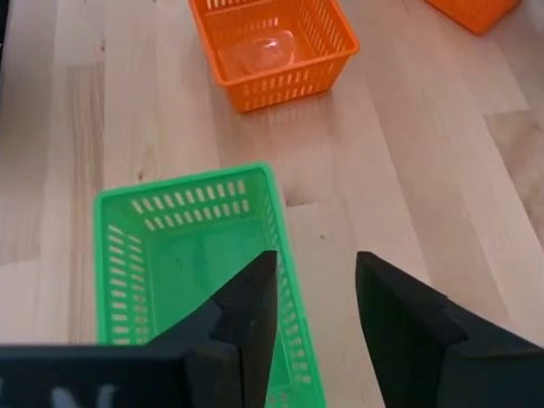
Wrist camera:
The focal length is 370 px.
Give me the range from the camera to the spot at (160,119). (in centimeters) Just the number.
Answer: 32.3
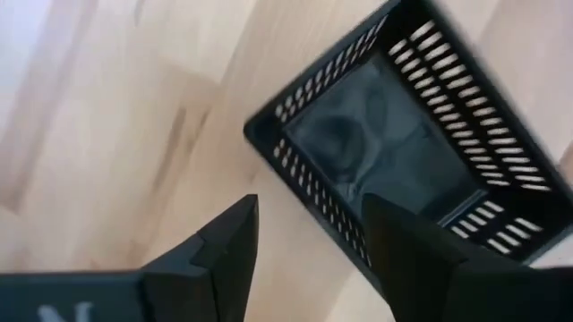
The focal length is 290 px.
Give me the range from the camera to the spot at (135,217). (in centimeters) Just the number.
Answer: 20.3
